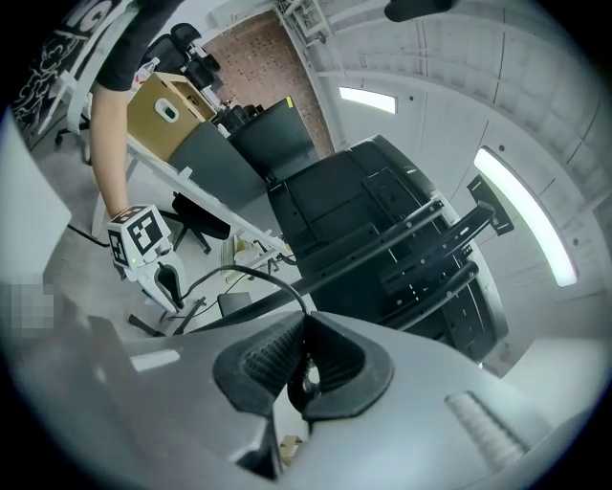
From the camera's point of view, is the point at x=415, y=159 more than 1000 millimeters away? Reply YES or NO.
YES

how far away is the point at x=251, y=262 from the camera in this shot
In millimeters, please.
1272 millimeters

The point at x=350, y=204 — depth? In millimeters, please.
536 millimeters

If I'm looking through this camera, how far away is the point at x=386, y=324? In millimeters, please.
316 millimeters

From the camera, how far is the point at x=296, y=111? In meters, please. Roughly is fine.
0.53 meters

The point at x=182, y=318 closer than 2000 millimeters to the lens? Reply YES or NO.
YES

